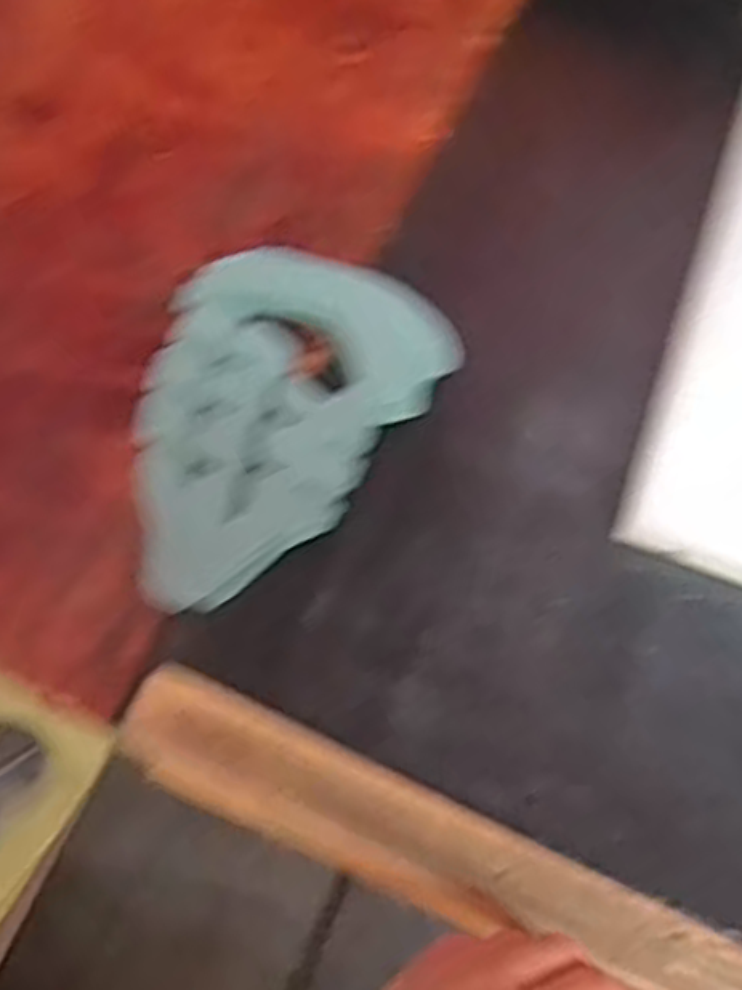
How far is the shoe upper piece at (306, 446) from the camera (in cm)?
53.4
